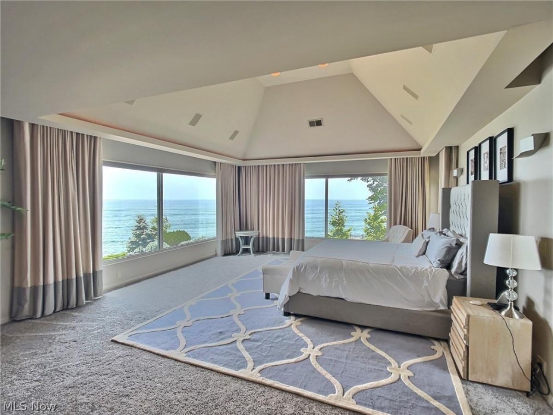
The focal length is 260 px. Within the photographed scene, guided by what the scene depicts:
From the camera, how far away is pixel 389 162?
5.70m

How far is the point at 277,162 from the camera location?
6.52m

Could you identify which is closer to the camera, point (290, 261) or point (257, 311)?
point (257, 311)

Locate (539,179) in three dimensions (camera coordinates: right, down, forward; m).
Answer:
(1.97, -0.21, 1.96)

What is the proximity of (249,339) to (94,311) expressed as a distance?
6.86 feet

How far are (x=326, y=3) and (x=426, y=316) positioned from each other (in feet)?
8.92

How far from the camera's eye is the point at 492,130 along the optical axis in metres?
2.81

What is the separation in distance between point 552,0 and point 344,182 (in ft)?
17.6

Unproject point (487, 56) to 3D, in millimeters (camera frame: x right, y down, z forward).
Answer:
(1281, -915, 1590)

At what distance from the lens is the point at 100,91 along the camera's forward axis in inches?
85.3

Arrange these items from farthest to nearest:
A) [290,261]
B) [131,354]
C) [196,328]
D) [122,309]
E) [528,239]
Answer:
[290,261]
[122,309]
[196,328]
[131,354]
[528,239]

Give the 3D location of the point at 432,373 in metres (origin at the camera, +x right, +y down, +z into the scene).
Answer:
(1.24, 1.32, 2.08)

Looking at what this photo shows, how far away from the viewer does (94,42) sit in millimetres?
1494

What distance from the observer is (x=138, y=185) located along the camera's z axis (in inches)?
183

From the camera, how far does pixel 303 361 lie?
7.29ft

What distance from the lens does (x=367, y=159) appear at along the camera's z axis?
5957mm

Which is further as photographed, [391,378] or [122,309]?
[122,309]

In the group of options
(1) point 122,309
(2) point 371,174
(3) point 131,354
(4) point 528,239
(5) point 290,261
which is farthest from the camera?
(2) point 371,174

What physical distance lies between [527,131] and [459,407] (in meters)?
2.14

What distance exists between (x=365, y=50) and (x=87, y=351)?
10.8ft

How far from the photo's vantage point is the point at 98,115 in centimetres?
330

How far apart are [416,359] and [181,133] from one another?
14.8ft

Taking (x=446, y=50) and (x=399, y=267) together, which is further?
(x=399, y=267)
